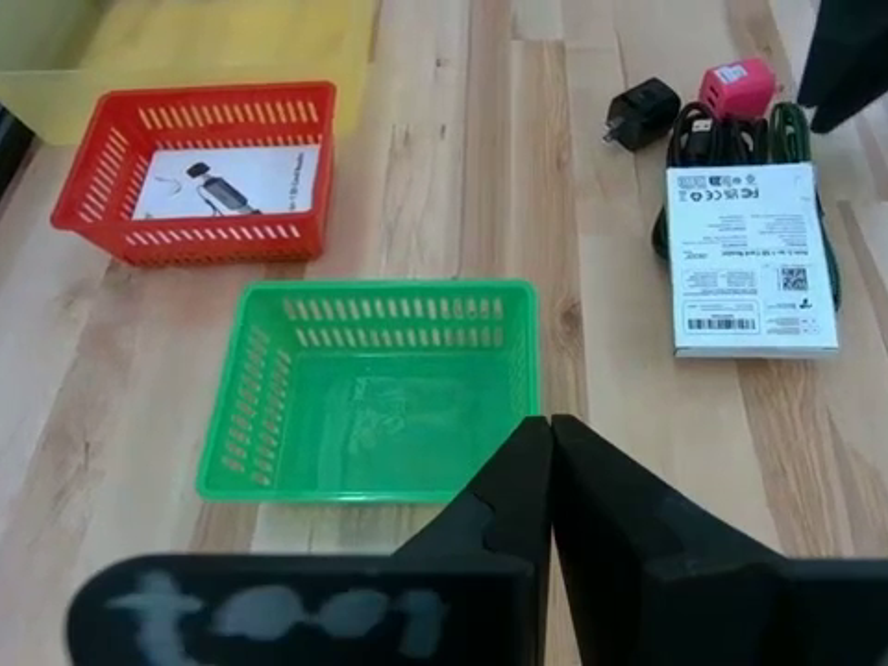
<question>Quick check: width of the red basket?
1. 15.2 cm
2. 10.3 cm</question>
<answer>1</answer>
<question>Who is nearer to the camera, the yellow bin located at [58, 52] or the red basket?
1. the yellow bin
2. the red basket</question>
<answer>2</answer>
